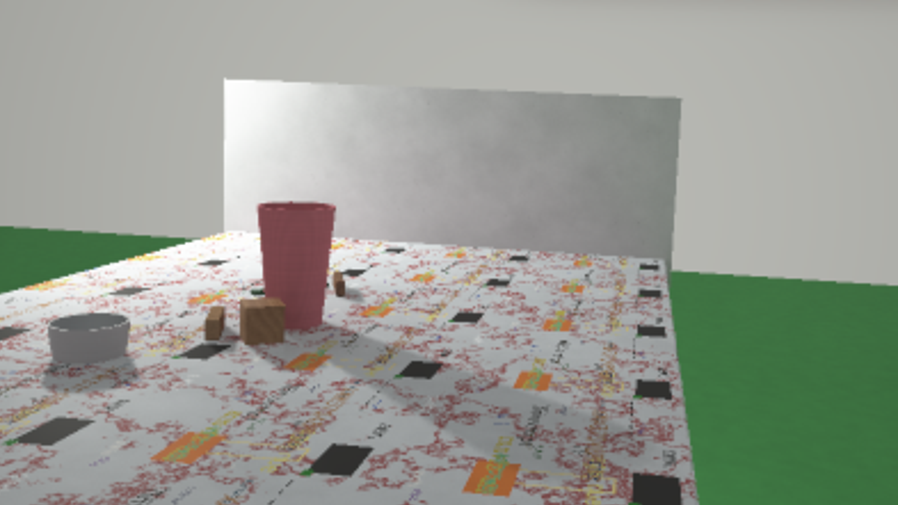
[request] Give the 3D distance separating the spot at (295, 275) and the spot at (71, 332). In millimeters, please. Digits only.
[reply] 184
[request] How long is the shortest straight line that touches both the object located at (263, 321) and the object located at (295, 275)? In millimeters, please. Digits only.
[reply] 10
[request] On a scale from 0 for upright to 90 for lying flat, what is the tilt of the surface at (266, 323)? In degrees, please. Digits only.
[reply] 0
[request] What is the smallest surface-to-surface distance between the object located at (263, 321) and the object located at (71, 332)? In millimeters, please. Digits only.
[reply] 87
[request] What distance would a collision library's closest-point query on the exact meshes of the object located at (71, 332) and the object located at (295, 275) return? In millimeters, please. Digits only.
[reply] 121
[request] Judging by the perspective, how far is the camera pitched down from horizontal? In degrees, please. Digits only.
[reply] 9
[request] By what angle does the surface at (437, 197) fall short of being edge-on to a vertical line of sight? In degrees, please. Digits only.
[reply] 0
